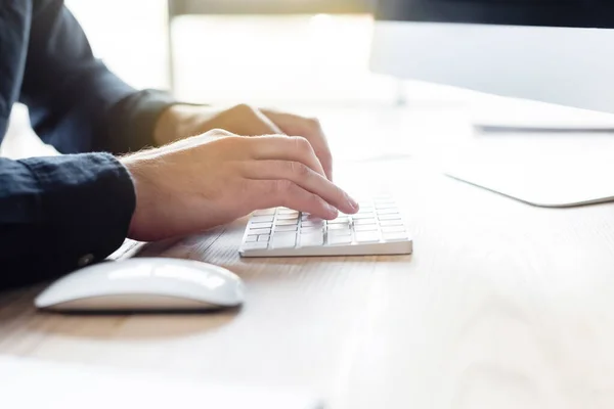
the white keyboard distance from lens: 30in
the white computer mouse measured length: 5in
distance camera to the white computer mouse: 25in
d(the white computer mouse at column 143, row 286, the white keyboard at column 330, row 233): 7in
